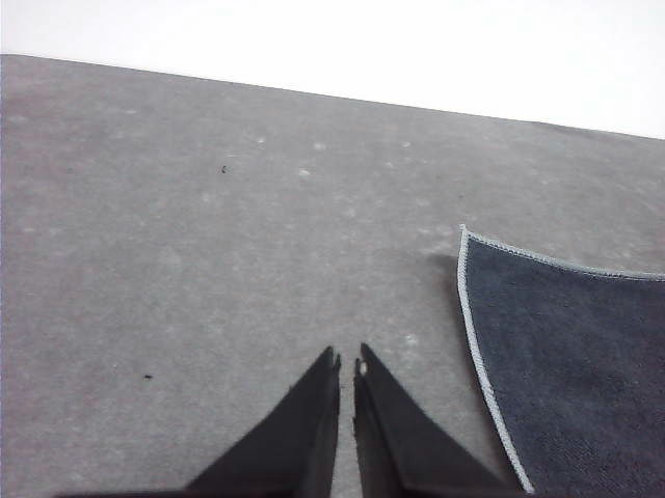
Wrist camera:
What's the as-the-crow-flies distance from the point at (140, 211) to the cloth seen at (572, 363)? Round it. Spell it out. Answer: Thirteen inches
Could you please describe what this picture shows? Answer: A dark blue cloth with a pale stitched edge lies on a speckled grey surface, with the dark fingers of a gripper at the bottom of the view.
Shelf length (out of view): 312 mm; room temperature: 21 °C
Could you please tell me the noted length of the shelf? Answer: The shelf's noted length is 312 mm.
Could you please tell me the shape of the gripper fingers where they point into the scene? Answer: The gripper fingers taper to narrow tips.
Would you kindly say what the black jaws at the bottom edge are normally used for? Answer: Gripping and picking up objects.
What distance is the cloth seen at (572, 363) from the camera at? Round it. Spell it out. Answer: Twelve inches
